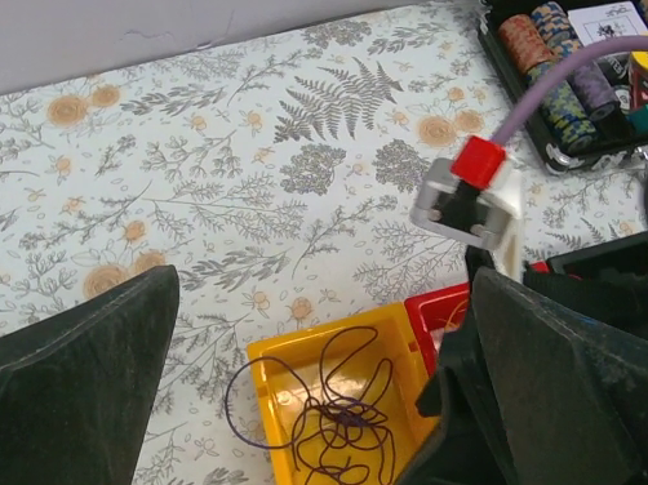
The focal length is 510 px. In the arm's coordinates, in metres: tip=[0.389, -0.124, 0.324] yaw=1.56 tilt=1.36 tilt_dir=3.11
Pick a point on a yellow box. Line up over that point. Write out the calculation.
Yellow box: at (408, 434)
Where the gripper would land: (302, 407)
Offset right in the picture ≈ 0.086 m
Offset up in the picture ≈ -0.019 m
Picture right, in the arm's axes = (cos(yaw), sin(yaw)) = (cos(1.56), sin(1.56)) = (0.011, 1.000)
Picture up, in the arm's axes = (-sin(yaw), cos(yaw)) = (-1.000, 0.011)
Move = offset right · picture right + offset up · picture up = 0.086 · (0.011, 1.000) + (-0.019) · (-1.000, 0.011) = (0.020, 0.086) m
Goal = tip + move = (0.389, -0.124) + (0.020, 0.086) = (0.409, -0.038) m
Distance to move = √(0.020² + 0.086²) = 0.088 m
Lined up to begin with (within 0.02 m)? 0.088 ≥ 0.02, so no
